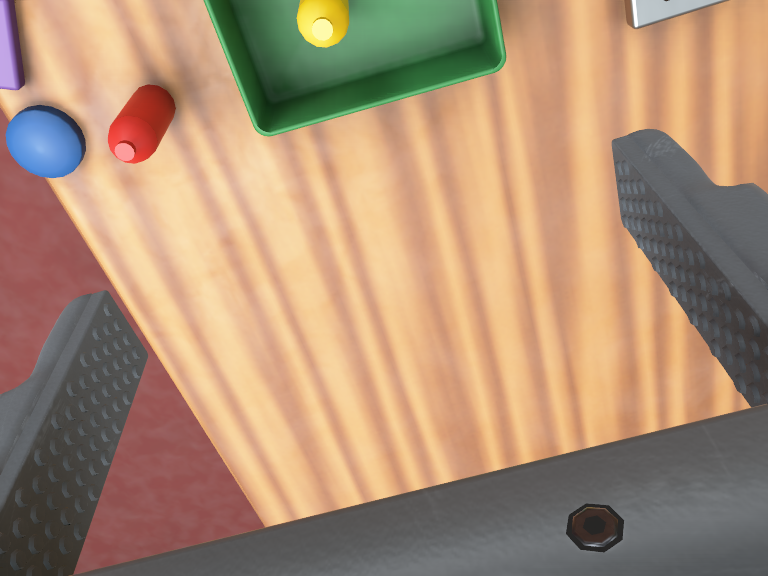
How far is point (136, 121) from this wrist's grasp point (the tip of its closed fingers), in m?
0.266

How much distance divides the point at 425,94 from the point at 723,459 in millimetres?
393

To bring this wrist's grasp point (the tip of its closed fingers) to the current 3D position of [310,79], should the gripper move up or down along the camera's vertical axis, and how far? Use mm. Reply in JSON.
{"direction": "up", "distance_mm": 116}

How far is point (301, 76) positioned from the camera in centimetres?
41.9

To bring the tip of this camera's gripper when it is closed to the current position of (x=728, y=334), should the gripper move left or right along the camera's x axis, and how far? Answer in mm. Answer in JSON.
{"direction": "right", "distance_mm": 56}

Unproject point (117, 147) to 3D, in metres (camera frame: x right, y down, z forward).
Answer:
(-0.138, -0.073, 0.367)

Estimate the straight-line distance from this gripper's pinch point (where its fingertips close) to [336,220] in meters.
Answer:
0.326

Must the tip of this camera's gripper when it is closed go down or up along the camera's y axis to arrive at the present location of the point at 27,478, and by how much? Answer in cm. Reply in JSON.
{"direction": "down", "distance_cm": 3.8}

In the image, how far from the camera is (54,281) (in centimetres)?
140.0

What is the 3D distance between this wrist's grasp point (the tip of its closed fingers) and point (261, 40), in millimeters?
292

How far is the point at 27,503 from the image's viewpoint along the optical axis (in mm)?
111

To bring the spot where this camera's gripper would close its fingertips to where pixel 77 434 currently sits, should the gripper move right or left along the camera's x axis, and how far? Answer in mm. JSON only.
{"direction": "left", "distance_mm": 51}

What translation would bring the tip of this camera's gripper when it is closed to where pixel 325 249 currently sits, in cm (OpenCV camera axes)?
(-3.5, -1.9, 33.4)

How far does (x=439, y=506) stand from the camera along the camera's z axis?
6.7cm

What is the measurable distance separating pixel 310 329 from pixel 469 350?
123 millimetres

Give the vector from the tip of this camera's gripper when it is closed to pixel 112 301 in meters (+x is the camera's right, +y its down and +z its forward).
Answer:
(-0.055, 0.010, 0.002)

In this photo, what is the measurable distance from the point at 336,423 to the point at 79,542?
46.4 centimetres

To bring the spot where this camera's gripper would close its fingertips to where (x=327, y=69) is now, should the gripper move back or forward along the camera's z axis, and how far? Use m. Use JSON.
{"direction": "forward", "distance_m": 0.263}

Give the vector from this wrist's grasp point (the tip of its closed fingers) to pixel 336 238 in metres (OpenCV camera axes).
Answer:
(-0.028, -0.026, 0.330)

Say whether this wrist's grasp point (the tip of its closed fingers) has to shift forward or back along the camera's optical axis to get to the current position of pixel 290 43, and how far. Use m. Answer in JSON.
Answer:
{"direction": "forward", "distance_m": 0.253}
